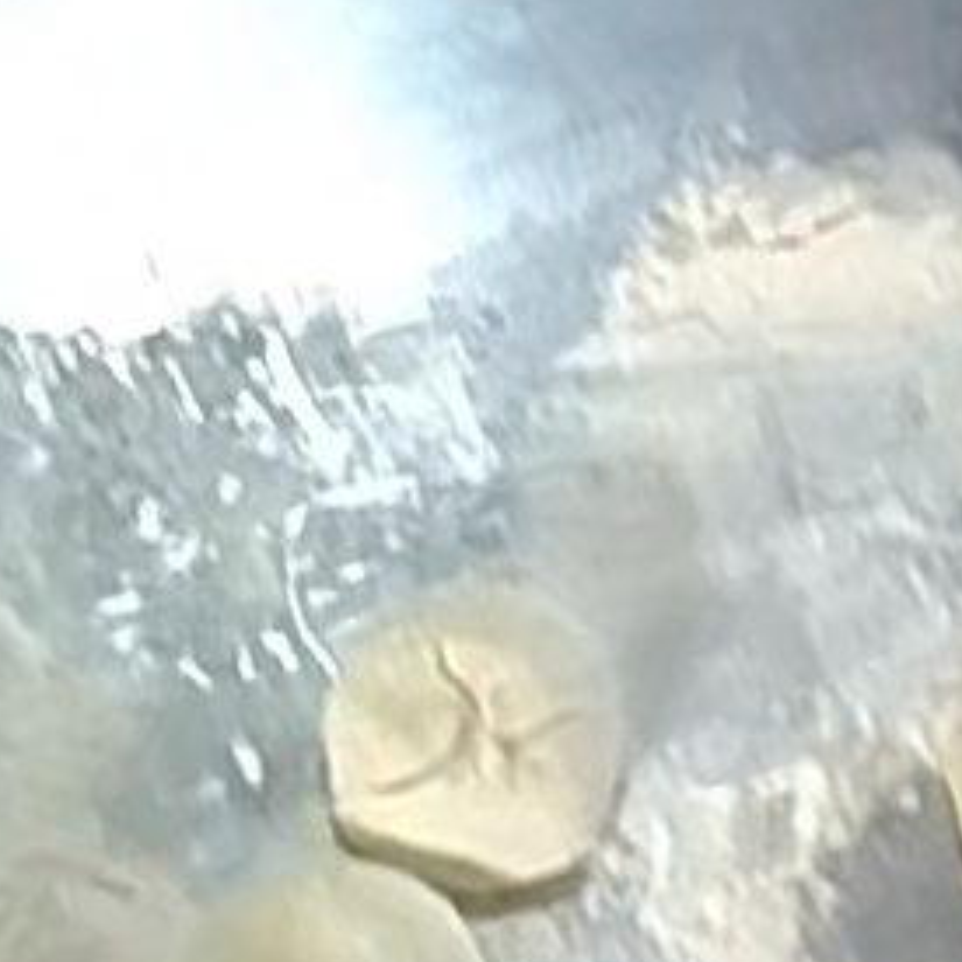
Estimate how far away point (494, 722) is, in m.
0.504
